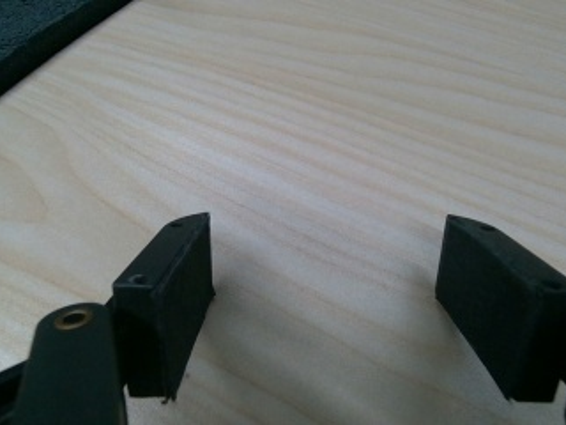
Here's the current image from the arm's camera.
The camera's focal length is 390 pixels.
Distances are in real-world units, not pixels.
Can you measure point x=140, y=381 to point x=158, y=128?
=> They're about 9.7cm apart.
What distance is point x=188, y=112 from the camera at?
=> The camera is 14.2cm from point x=188, y=112.
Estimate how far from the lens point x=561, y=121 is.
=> Around 13.8cm.
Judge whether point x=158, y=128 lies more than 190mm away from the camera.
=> no
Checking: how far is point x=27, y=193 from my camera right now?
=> Point x=27, y=193 sits about 12.4cm away.
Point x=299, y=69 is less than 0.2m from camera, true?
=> yes
